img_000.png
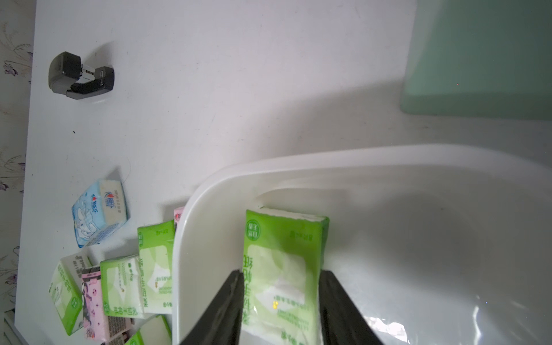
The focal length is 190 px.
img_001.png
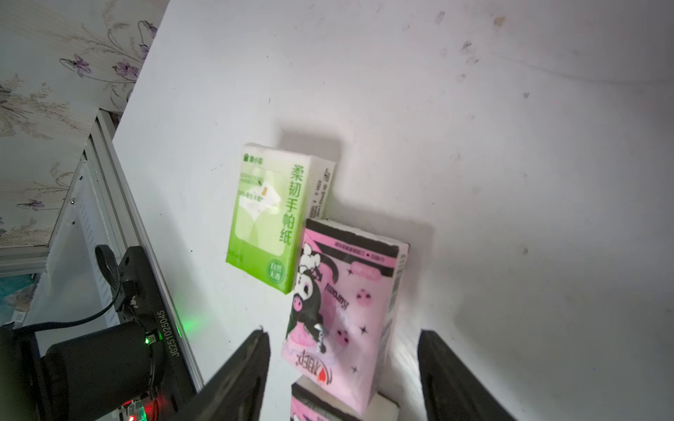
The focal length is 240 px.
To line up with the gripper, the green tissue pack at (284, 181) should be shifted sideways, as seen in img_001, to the right.
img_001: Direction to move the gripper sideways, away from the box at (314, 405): right.
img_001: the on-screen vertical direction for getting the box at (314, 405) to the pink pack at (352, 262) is up
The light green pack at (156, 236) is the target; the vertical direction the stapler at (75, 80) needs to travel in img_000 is down.
